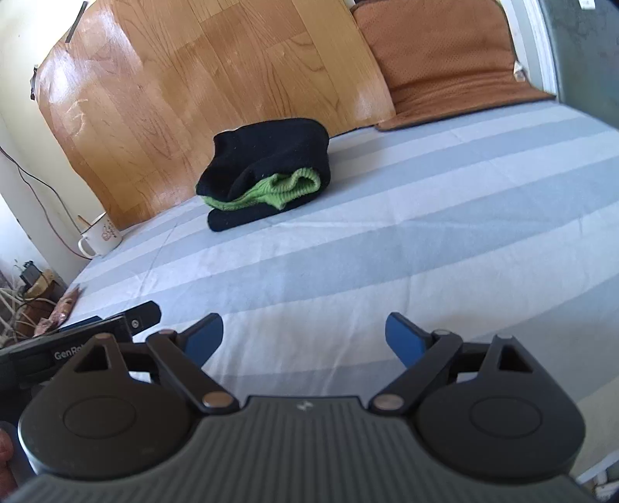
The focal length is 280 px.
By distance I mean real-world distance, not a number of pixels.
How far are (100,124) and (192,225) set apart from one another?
399 millimetres

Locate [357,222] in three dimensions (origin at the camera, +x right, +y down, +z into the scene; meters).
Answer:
(0.052, -0.025, 0.268)

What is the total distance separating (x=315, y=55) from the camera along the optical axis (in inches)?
17.82

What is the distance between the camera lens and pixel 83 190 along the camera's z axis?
2.077ft

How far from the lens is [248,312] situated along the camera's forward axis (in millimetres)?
235

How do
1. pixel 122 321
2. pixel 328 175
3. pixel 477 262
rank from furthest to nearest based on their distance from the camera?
pixel 328 175
pixel 477 262
pixel 122 321

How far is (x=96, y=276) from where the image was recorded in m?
0.508

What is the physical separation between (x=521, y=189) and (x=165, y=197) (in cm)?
70.0

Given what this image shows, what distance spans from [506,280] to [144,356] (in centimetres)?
20.0

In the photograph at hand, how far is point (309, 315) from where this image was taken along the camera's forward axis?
0.681ft

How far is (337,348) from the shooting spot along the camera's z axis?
0.579 feet

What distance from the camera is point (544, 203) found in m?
0.179

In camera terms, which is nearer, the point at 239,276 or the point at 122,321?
the point at 122,321

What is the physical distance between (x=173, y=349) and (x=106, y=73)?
27.02 inches

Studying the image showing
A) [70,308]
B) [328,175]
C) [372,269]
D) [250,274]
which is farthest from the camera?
[70,308]

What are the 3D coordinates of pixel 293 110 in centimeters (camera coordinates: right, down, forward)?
(-1.7, -27.4, 52.3)

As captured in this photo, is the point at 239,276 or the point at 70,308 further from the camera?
the point at 70,308

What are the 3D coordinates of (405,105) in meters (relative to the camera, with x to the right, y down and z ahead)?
(0.196, -0.272, 0.473)

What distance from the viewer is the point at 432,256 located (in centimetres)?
19.8

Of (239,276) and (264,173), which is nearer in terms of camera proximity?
(239,276)

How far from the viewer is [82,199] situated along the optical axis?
649 millimetres

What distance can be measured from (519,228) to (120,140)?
747 mm

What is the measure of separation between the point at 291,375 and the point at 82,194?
2.656 ft
